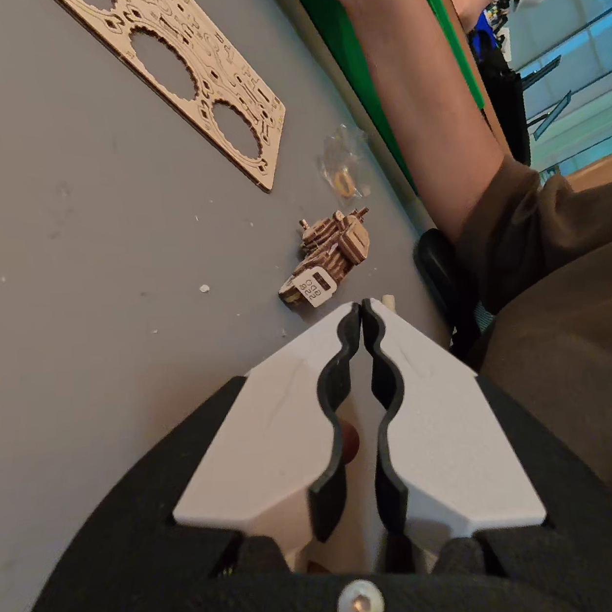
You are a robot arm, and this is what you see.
Checking: how far is the surface at x=269, y=489 from my camera right now? [centimeters]
Answer:
About 6.8 centimetres
I'd like to know which is nearer the camera: the surface at x=446, y=328 or the surface at x=336, y=321.
Answer:
The surface at x=336, y=321
For this image, determine the depth of the surface at x=571, y=414. [centimeters]
Answer:
About 21.5 centimetres
